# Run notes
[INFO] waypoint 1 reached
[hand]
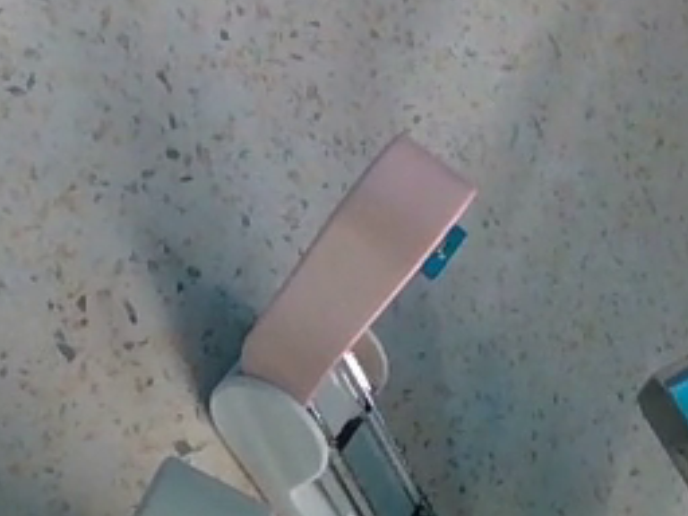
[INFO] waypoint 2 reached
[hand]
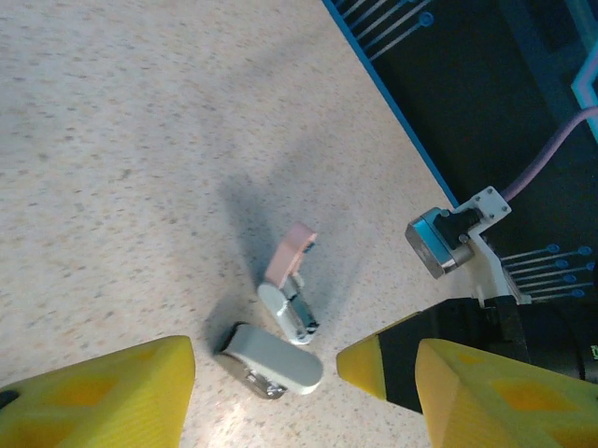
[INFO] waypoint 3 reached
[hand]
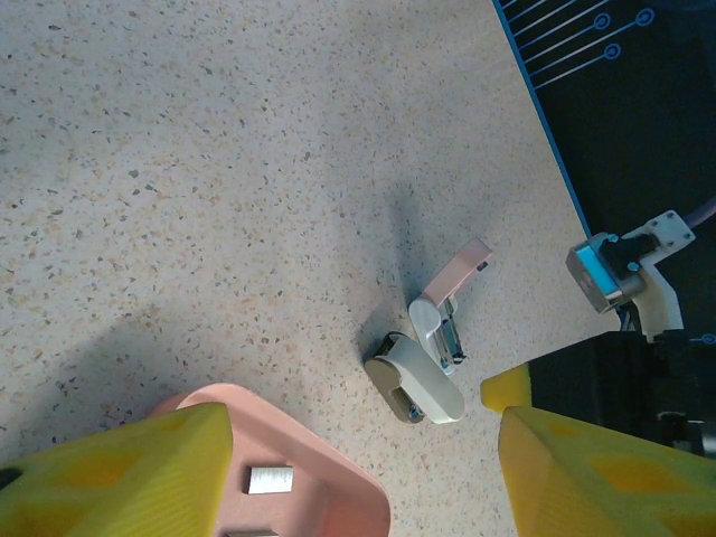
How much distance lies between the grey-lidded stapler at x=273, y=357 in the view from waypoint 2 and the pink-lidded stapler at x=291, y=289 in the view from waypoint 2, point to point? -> 6.2 cm
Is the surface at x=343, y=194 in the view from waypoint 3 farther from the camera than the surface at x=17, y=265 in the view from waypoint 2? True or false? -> true
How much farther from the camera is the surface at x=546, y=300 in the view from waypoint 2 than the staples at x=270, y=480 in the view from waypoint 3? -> 45.8 cm
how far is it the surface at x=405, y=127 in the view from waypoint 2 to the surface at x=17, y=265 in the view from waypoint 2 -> 52.7 cm
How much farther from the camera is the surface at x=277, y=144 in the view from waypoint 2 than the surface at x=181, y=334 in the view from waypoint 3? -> 14.5 cm
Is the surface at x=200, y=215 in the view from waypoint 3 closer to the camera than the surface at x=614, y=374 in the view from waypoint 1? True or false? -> true
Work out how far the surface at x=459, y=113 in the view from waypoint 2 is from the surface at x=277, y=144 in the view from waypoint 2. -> 34.0 cm
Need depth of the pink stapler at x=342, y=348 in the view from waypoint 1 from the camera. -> 17.5 cm
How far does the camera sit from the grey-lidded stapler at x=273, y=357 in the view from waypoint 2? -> 23.9 cm
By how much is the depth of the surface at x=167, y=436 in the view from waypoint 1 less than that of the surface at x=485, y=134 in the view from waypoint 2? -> 34.8 cm
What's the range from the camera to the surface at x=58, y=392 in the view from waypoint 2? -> 6.5 cm
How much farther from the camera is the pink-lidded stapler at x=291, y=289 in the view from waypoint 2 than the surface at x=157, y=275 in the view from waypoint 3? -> 8.5 cm
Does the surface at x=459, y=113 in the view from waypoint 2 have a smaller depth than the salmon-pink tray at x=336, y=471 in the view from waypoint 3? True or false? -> false
